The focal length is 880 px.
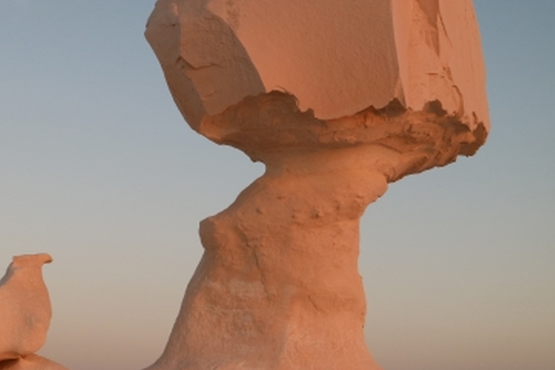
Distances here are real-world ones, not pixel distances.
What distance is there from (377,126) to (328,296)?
5.68ft

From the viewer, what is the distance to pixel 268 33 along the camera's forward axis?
8.22 meters

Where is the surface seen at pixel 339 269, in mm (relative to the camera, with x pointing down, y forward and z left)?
(837, 8866, -614)

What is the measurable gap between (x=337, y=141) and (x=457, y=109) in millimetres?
1270

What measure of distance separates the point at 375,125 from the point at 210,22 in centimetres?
187

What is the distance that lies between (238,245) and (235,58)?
6.30ft

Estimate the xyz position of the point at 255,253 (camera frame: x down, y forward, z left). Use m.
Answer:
(0.69, 8.84, 0.22)

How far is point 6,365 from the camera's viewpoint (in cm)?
940

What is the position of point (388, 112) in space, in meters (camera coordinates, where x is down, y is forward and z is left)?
(-0.69, 8.45, -1.05)

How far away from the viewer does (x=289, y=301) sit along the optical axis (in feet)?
28.3

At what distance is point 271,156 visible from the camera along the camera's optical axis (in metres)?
9.23

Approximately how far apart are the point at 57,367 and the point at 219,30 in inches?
166

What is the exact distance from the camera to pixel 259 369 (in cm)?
823

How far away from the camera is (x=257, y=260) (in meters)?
8.83

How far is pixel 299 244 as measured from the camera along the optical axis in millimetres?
8779

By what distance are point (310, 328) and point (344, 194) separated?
1.35 m

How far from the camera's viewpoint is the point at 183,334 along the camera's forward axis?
8.91m

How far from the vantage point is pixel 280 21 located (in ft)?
27.0
